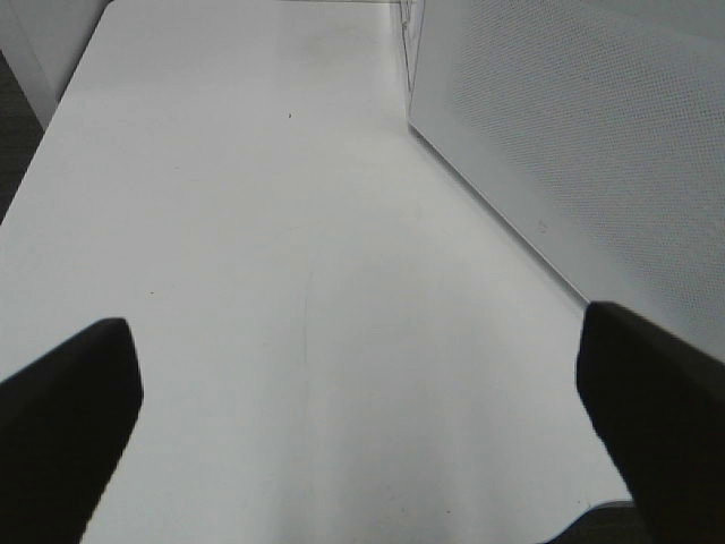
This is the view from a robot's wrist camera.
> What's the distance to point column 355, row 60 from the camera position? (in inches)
24.2
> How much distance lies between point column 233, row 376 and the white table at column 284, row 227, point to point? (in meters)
0.136
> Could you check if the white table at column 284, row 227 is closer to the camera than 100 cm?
Yes.
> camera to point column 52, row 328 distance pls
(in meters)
0.400
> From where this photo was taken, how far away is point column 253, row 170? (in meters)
0.505
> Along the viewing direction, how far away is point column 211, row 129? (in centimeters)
53.6
